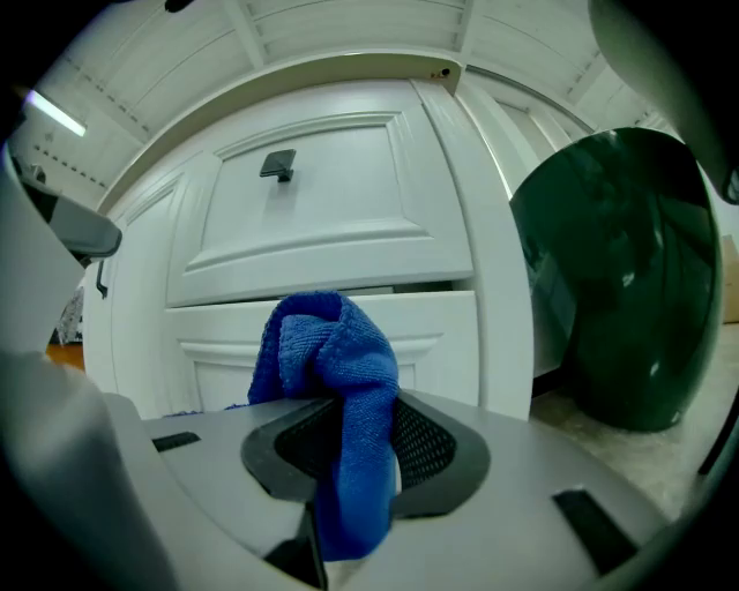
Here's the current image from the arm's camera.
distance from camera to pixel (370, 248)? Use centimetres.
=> 11.8 cm
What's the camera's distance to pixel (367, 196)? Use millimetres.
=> 128 mm
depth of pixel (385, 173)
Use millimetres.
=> 130 mm
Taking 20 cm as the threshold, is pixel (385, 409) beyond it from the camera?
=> Nope
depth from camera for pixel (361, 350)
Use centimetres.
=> 8.7 cm
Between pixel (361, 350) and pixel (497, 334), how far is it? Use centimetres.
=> 10.1 cm
